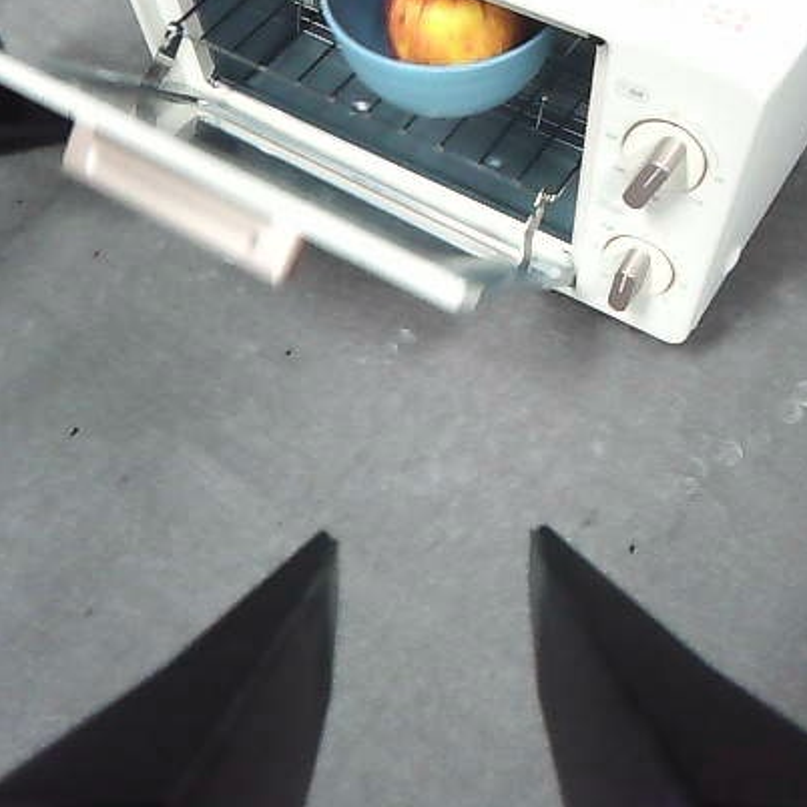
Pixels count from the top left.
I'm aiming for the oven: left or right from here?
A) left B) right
B) right
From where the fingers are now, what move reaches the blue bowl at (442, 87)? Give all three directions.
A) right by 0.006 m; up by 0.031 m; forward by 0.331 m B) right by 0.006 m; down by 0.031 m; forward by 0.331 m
A) right by 0.006 m; up by 0.031 m; forward by 0.331 m
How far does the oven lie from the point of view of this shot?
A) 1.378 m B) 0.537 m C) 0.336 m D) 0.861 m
C) 0.336 m
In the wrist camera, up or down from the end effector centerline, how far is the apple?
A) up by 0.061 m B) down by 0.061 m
A) up by 0.061 m
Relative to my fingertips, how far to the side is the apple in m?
Right by 0.008 m.
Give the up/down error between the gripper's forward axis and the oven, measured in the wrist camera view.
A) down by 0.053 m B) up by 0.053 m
B) up by 0.053 m
